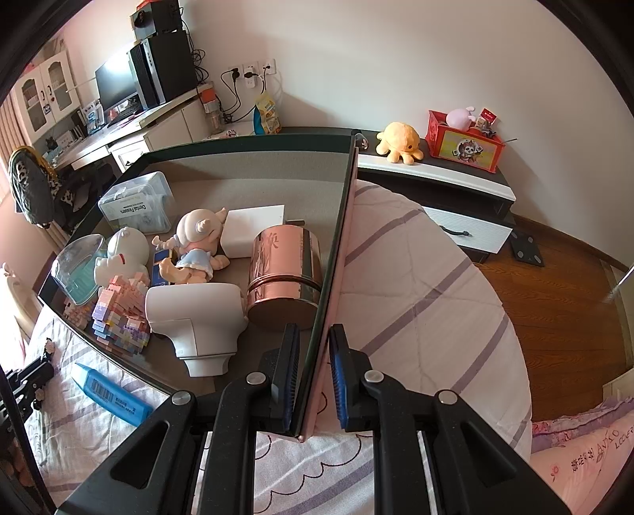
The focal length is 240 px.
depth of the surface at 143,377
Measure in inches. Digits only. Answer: 3.6
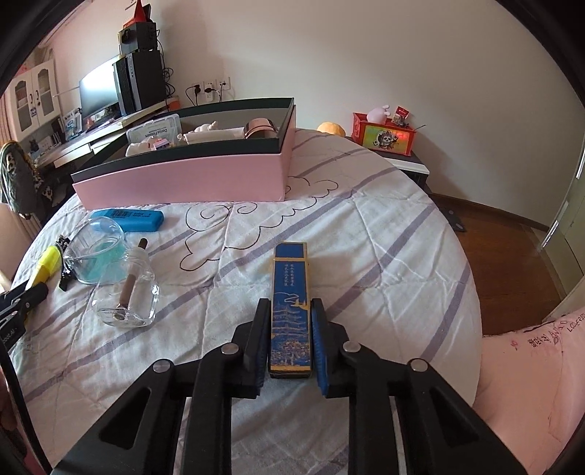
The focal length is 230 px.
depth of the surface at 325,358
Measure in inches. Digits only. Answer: 3.0
